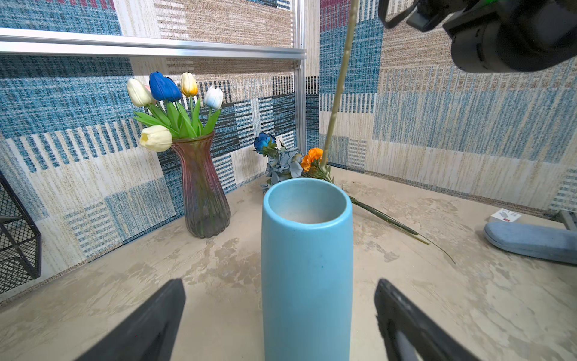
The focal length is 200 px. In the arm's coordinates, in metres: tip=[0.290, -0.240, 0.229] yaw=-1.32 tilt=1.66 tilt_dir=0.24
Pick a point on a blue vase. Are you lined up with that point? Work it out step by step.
Blue vase: at (308, 265)
Going straight down, the gripper lands: below the picture
Gap right in the picture ≈ 0.020 m
Gap up in the picture ≈ 0.038 m
Picture right, in the arm's axes = (cos(yaw), sin(yaw)) = (cos(-1.32), sin(-1.32)) = (0.248, -0.969)
Picture up, in the arm's axes = (-sin(yaw), cos(yaw)) = (0.969, 0.248)
Move = gap right × picture right + gap up × picture up = 0.020 × (0.248, -0.969) + 0.038 × (0.969, 0.248) = (0.042, -0.010) m
New position = tip + move = (0.290, -0.240) + (0.042, -0.010) = (0.332, -0.250) m
Length of the move = √(0.042² + (-0.010)²) = 0.043 m
Lined up (within 0.02 m)? 0.043 ≥ 0.02, so no
